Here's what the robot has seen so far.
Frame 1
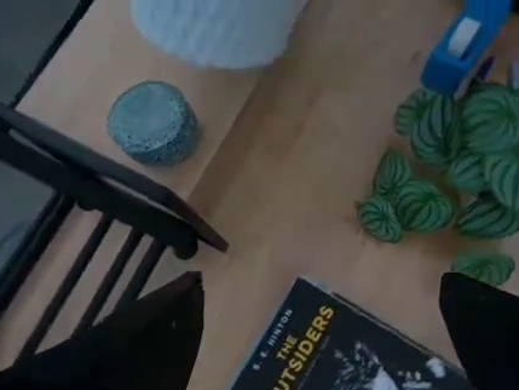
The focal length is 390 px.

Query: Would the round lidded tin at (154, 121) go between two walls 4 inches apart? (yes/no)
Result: Yes
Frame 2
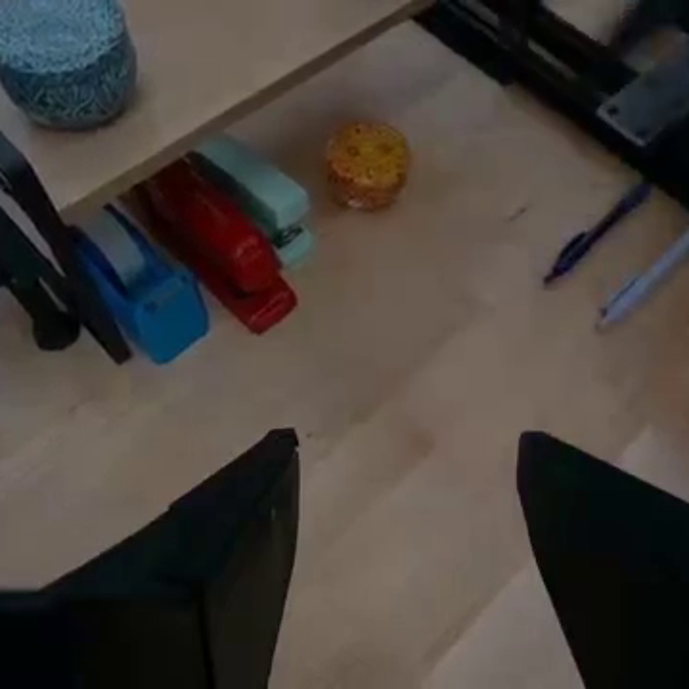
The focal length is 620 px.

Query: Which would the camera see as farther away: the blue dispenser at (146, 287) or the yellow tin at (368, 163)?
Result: From the camera's viewpoint, the farther of the blue dispenser at (146, 287) and the yellow tin at (368, 163) is the yellow tin.
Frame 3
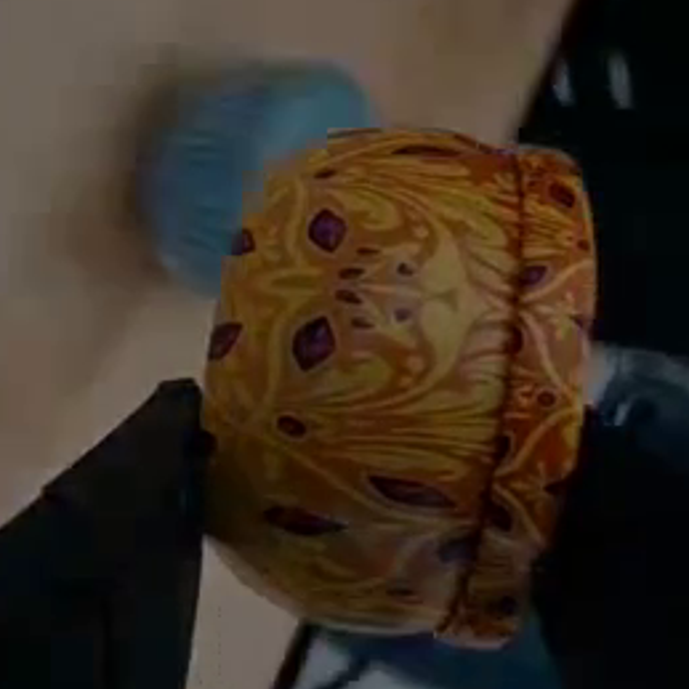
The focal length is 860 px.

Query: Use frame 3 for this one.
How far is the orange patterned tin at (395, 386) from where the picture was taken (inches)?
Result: The orange patterned tin at (395, 386) lies at roughly 3.4 inches from the camera.
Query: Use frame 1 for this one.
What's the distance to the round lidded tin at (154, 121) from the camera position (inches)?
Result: The camera depth at the round lidded tin at (154, 121) is 11.3 inches.
